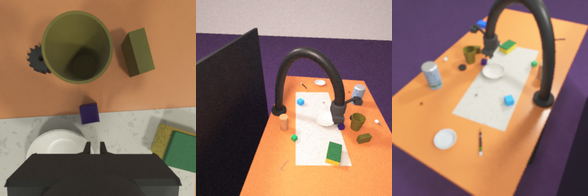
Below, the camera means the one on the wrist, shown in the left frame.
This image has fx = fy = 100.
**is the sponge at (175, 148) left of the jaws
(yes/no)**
no

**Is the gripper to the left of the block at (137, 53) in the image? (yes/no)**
yes

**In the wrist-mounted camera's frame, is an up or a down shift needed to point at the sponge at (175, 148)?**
down

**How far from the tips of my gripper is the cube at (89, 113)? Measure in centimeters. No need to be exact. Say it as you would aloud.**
five centimetres

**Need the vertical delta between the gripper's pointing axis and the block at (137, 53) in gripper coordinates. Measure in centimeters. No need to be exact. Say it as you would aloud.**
up thirteen centimetres

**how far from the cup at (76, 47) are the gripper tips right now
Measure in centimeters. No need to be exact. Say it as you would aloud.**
fourteen centimetres

